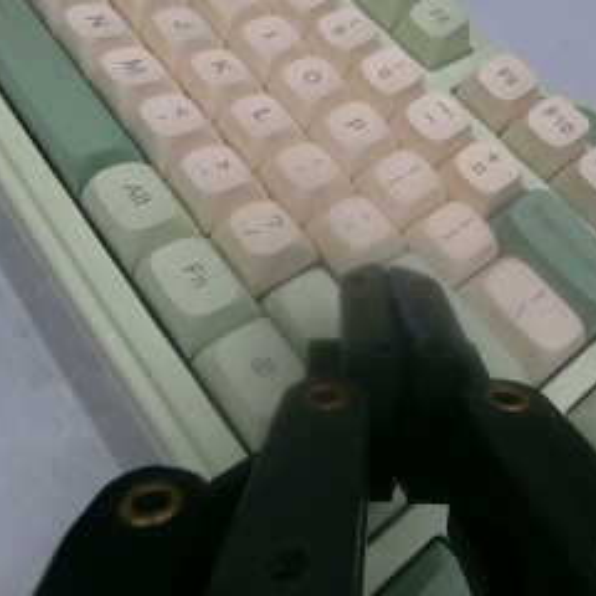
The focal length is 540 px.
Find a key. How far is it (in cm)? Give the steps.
Position in the image: (353, 229)
Opposite edges: (324, 257), (384, 217)
Size in pixels = sqrt((384 - 324)^2 + (257 - 217)^2) = 72 px
Physical size: about 1.7 cm
Distance = focal length * physical size / size in pixels = 540 * 1.7 / 72 = 12.8 cm
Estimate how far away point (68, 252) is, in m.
0.114
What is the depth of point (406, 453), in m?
0.079
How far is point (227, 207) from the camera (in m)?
0.118
